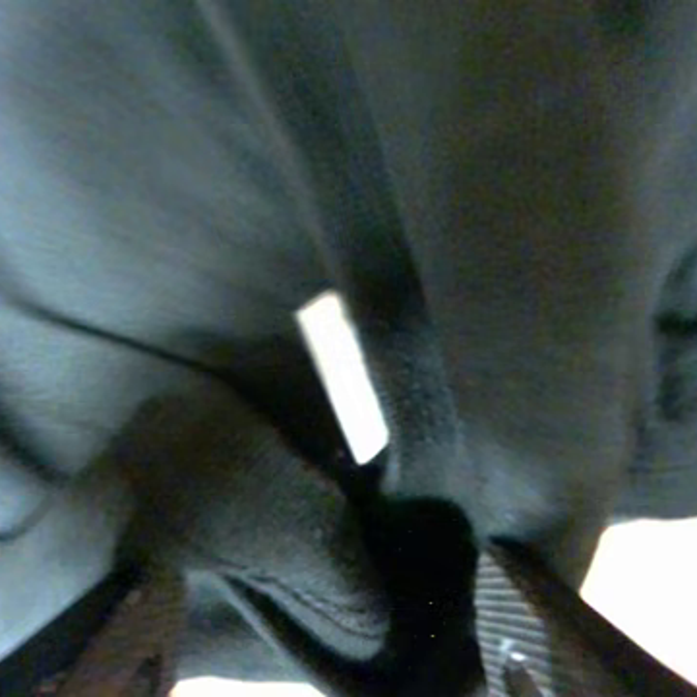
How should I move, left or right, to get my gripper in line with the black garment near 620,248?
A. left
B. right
B.

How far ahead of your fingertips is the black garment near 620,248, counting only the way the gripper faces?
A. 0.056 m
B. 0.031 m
A.

